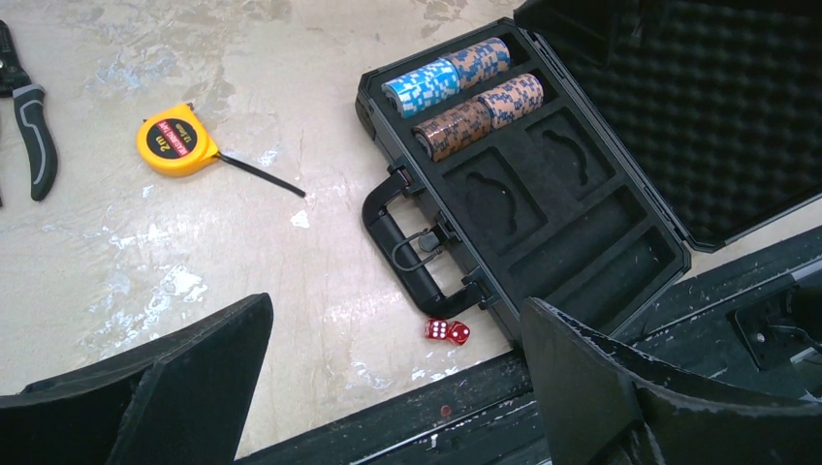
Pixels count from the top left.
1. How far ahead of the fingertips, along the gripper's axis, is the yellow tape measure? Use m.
0.216
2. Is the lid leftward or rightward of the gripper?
right
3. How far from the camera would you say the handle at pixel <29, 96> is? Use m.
0.354
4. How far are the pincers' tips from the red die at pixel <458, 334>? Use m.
0.248
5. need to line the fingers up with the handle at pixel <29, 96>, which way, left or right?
left
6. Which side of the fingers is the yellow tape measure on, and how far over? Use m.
left 0.200
